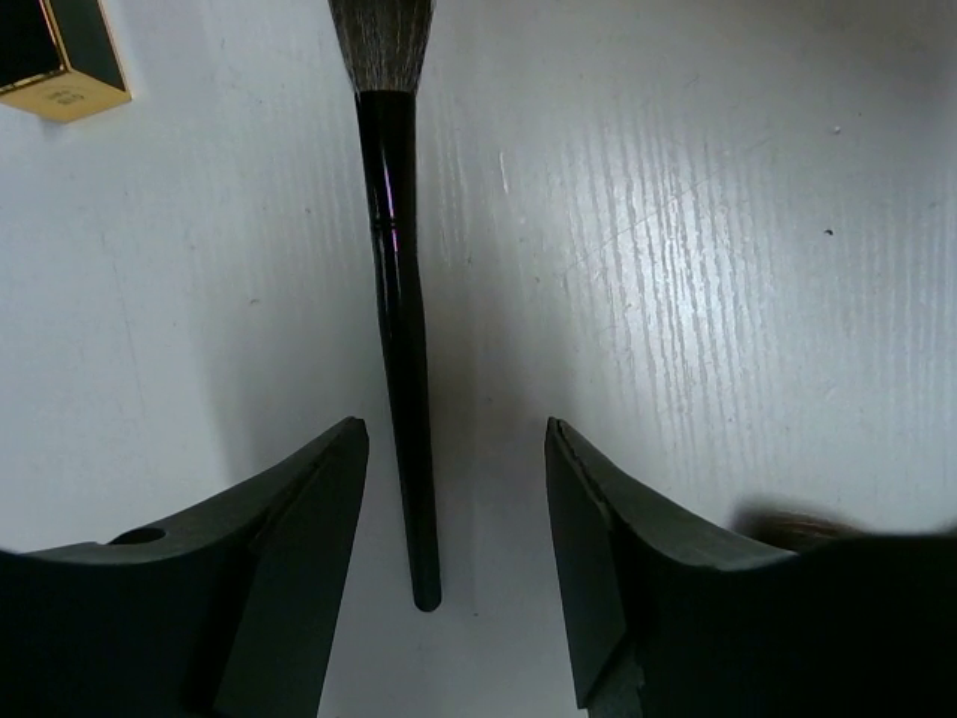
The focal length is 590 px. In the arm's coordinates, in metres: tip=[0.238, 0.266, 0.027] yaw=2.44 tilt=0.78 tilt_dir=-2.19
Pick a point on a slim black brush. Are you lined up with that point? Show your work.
Slim black brush: at (383, 33)
Where the gripper would land if lowered straight down: (460, 422)
Error right in the picture ≈ -0.017 m
Error up in the picture ≈ 0.098 m
Picture right, in the arm's axes = (cos(yaw), sin(yaw)) = (cos(2.44), sin(2.44)) = (-0.764, 0.645)
Picture up, in the arm's axes = (-sin(yaw), cos(yaw)) = (-0.645, -0.764)
Move = error right * picture right + error up * picture up = -0.017 * (-0.764, 0.645) + 0.098 * (-0.645, -0.764) = (-0.050, -0.086) m
New position = tip + move = (0.238, 0.266) + (-0.050, -0.086) = (0.188, 0.180) m
Distance to move = sqrt((-0.050)^2 + (-0.086)^2) = 0.099 m
Lined up (within 0.02 m)? 0.099 >= 0.02, so no
